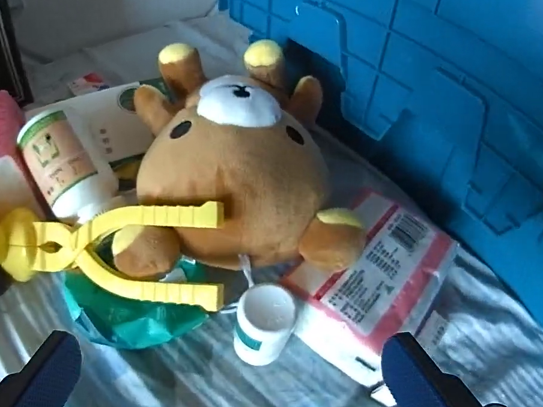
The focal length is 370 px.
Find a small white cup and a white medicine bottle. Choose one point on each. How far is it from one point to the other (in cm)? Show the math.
Small white cup: at (265, 322), depth ≈ 19.2 cm
White medicine bottle: at (60, 165), depth ≈ 22.4 cm
Offset across the image ≈ 15.9 cm
Depth offset = 22.4 − 19.2 = 3.2 cm
Distance = √(offset across the image² + depth offset²) = √(15.9² + 3.2²) = 16.2 cm
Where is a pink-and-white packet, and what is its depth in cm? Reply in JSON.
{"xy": [375, 284], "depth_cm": 21.2}
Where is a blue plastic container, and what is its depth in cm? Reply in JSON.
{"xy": [477, 58], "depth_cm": 16.3}
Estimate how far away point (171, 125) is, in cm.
22.2
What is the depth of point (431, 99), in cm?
20.3
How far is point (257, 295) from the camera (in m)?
0.201
